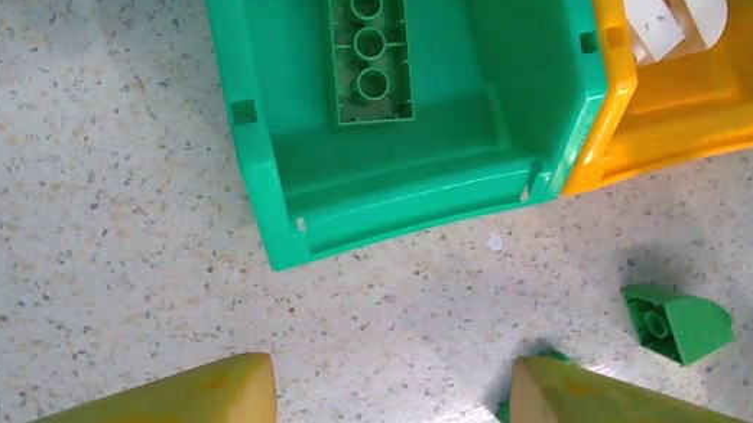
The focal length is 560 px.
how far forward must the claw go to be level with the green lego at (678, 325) roughly 12.6 cm
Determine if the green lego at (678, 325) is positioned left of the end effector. no
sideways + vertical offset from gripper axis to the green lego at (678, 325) 12.7 cm right, 9.7 cm down
